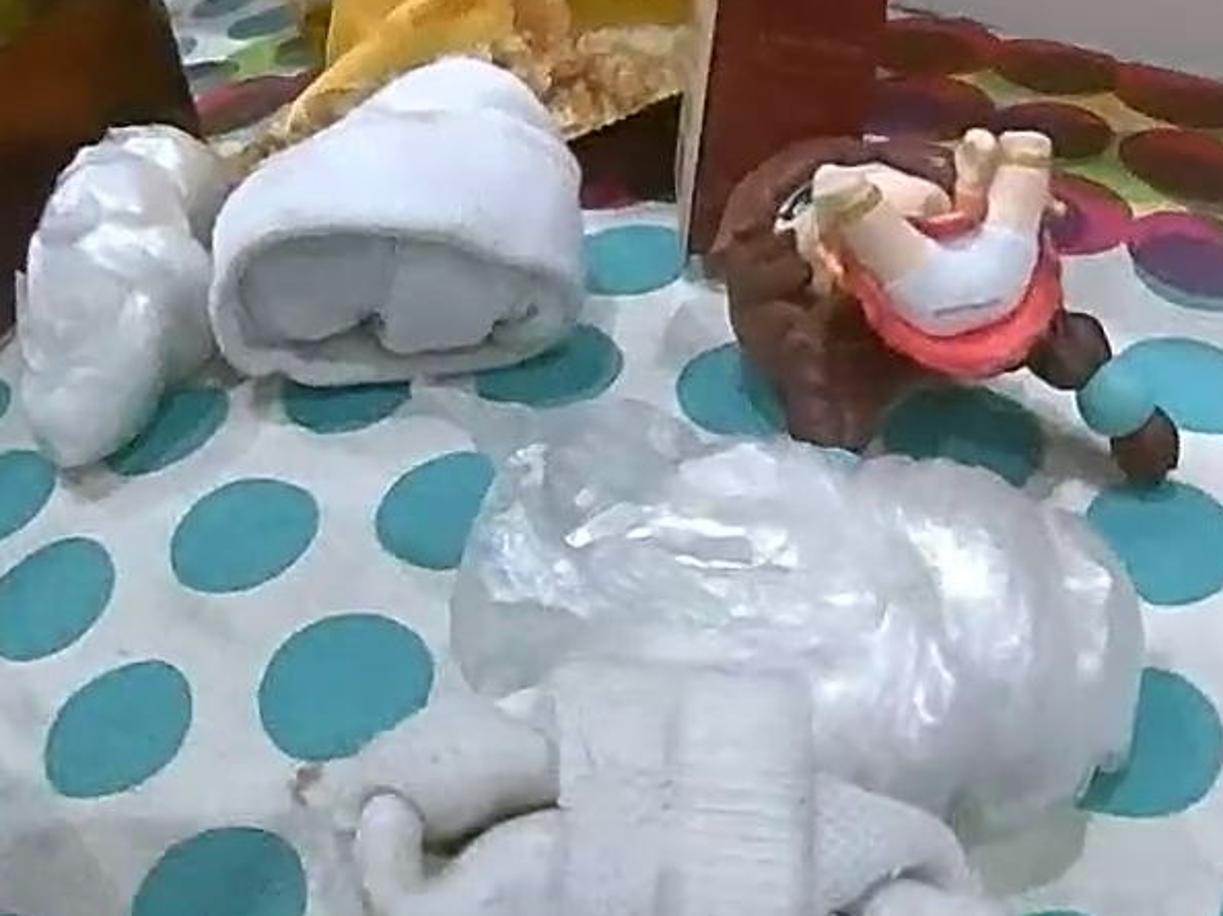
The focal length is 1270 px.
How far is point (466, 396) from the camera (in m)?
0.20
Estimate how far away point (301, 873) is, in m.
0.15
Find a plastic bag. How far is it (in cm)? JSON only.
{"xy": [958, 628], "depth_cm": 11.9}
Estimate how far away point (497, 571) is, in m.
0.13
